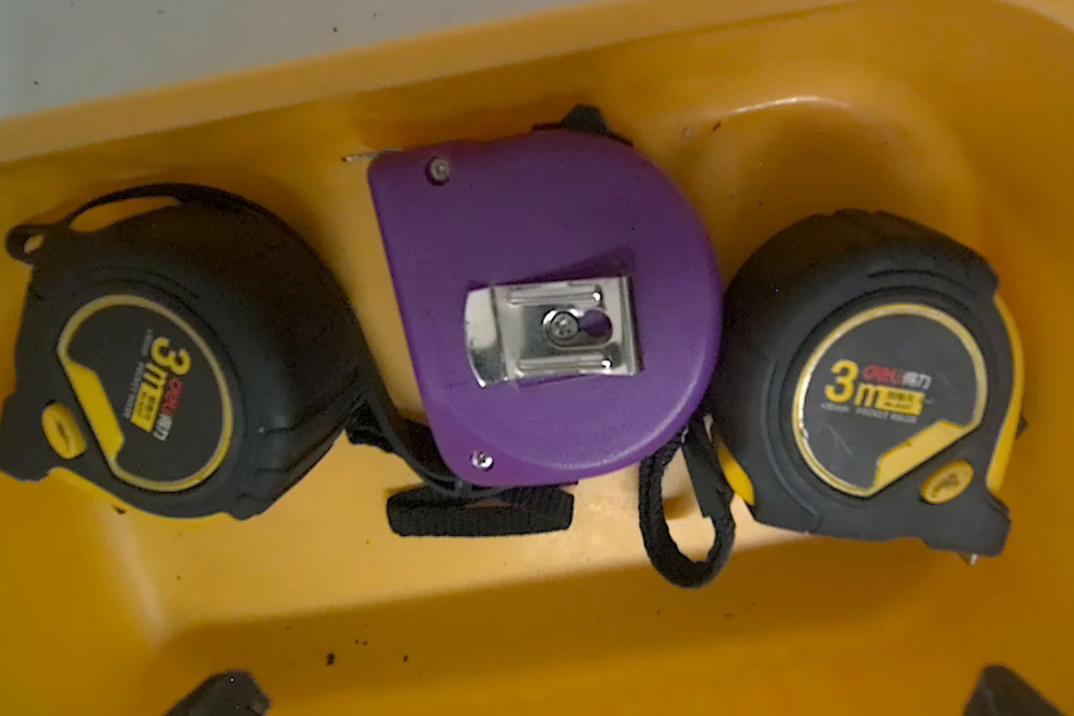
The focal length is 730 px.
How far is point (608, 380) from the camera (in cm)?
14.6
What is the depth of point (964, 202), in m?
0.159
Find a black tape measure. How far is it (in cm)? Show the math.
Pixel: (865, 387)
Opposite edges: (849, 537), (893, 216)
Size in pixels = sqrt((893 - 849)**2 + (537 - 216)**2) = 324 px
Real size ~ 6.1 cm
Distance from the camera = focal length * real size / size in pixels = 730 * 6.1 / 324 = 13.7 cm
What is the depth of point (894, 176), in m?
0.164
